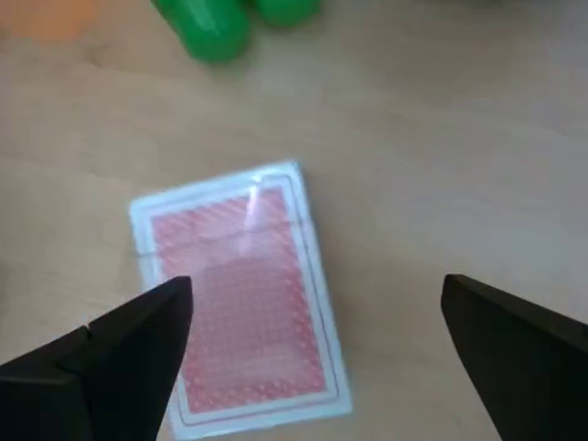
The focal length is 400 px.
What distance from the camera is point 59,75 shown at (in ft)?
0.559

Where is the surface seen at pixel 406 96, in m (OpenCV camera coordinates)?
(0.044, -0.049, 0.158)

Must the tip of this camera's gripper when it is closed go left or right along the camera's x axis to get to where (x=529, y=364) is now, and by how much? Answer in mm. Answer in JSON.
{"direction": "right", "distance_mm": 38}

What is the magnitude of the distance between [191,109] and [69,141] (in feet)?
0.186

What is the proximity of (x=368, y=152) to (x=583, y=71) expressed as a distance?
0.281ft

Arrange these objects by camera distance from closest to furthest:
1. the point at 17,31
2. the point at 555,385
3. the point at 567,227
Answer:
the point at 555,385 < the point at 567,227 < the point at 17,31

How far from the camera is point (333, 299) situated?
156 mm

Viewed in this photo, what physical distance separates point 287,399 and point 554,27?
177 mm

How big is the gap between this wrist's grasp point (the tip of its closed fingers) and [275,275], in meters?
0.050

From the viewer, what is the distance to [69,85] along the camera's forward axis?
17.0 cm

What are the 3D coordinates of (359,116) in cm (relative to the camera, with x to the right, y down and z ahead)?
(2.6, -4.1, 15.9)

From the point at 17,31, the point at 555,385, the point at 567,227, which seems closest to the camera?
the point at 555,385

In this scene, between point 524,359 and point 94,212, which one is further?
point 94,212

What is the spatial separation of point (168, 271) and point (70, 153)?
6.8 cm

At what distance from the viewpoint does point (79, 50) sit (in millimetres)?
170

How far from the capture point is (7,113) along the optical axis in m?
0.172

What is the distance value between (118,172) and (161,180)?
0.020m

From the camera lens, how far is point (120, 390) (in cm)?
6.7

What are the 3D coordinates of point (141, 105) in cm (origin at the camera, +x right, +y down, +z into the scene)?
(-6.5, -4.9, 16.6)

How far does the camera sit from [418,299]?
0.502 feet

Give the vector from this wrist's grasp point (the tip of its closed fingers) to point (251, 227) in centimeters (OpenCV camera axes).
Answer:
(-2.3, -1.6, 4.9)

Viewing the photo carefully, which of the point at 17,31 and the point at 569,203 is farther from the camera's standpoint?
the point at 17,31

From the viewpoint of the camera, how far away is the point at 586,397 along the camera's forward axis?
0.063 m

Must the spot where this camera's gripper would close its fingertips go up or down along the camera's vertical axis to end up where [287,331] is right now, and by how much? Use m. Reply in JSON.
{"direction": "down", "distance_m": 0.025}

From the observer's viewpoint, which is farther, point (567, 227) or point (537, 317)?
point (567, 227)

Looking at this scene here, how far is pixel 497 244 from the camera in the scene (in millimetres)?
152

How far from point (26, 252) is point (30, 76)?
7.9 centimetres
